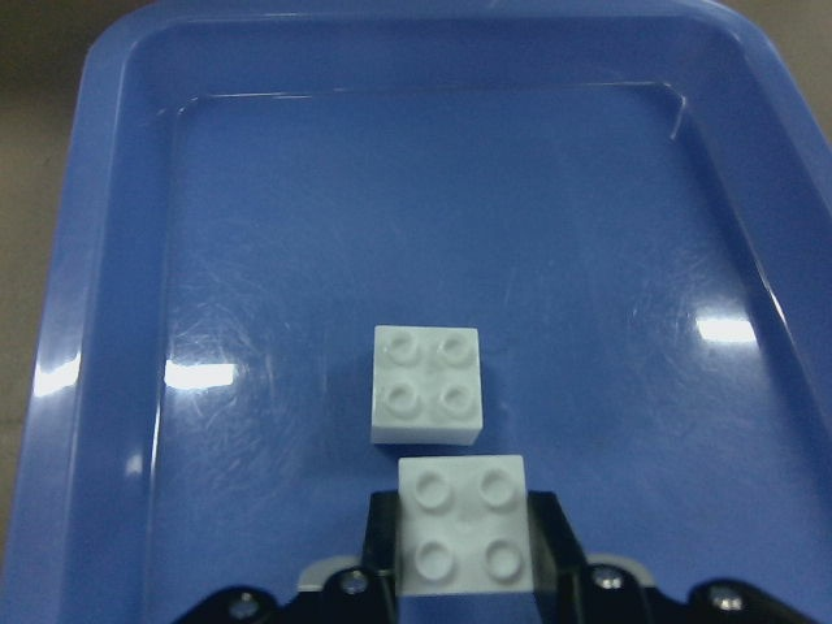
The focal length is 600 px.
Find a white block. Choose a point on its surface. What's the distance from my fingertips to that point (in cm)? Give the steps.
Where the fingertips would meet: pixel (463, 529), depth ≈ 16.0 cm
White block: pixel (463, 523), depth ≈ 14.8 cm
Ahead = object depth − fingertip depth = 14.8 − 16.0 = -1.2 cm
Right of the fingertips ≈ -0.1 cm
Down from the fingertips ≈ -0.6 cm
Straight-line distance = √(ahead² + right² + down²) = √((-1.2)² + (-0.1)² + (-0.6)²) = 1.3 cm
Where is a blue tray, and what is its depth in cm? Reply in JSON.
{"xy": [590, 182], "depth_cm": 24.2}
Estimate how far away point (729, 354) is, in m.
0.21
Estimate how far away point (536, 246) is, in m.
0.23
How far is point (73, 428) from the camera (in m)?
0.16
